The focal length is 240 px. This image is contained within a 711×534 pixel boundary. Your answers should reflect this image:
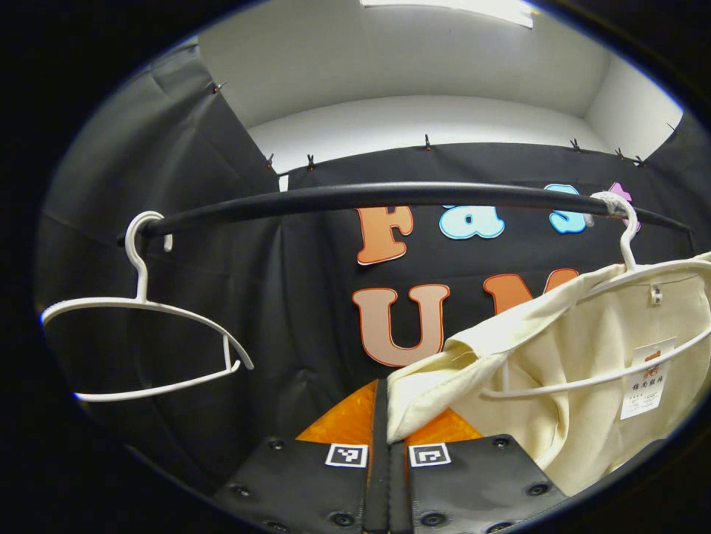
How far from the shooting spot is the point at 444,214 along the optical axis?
78.1cm

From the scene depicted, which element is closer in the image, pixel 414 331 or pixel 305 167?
pixel 414 331

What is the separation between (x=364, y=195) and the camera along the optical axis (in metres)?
0.14

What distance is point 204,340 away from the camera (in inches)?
17.96

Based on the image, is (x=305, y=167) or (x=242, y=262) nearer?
(x=242, y=262)

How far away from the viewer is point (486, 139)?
955 millimetres

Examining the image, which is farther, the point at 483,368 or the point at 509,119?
the point at 509,119

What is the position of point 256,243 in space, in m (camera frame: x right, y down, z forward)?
(-0.361, -0.095, 0.804)

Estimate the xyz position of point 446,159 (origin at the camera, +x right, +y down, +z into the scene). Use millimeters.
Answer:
(399, -566, 921)

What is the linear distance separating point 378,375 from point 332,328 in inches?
10.20

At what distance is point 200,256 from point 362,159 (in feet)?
2.96

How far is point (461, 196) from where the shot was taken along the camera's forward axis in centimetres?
13.8

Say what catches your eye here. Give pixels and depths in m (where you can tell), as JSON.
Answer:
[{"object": "cream garment", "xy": [582, 371]}, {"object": "black rail", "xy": [389, 196], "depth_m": 0.143}, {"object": "empty white hanger", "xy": [145, 334]}, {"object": "paper tag", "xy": [645, 389]}]

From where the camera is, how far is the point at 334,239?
906 mm

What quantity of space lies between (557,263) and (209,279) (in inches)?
40.20

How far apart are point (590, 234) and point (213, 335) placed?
1.22m

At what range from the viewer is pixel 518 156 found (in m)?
0.78

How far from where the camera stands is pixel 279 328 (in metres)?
0.78
